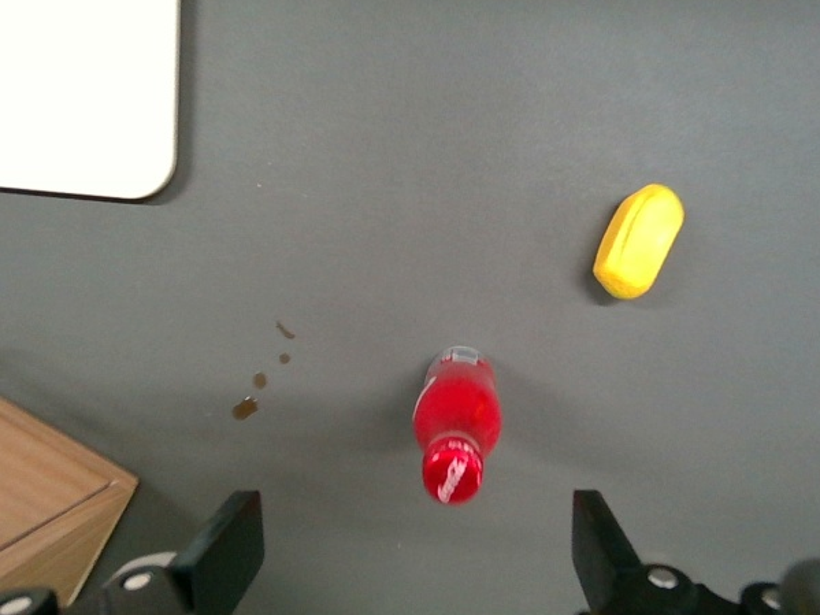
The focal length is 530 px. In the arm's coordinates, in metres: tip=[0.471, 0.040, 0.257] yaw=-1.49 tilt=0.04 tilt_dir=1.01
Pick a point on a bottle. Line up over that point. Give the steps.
Bottle: pixel (457, 414)
Where the gripper would land: (440, 375)
Error right in the picture ~ 0.012 m
Error up in the picture ~ -0.011 m
Picture right, in the arm's axes = (cos(yaw), sin(yaw)) = (cos(-1.49), sin(-1.49)) = (0.081, -0.997)
Picture up, in the arm's axes = (-sin(yaw), cos(yaw)) = (0.997, 0.081)
Move = error right * picture right + error up * picture up = 0.012 * (0.081, -0.997) + (-0.011) * (0.997, 0.081) = (-0.010, -0.013) m
Target = tip + move = (0.471, 0.040) + (-0.010, -0.013) = (0.461, 0.027) m
Distance to move = sqrt((-0.010)**2 + (-0.013)**2) = 0.016 m
Lined up before the move (within 0.02 m)? 0.016 < 0.02, so yes
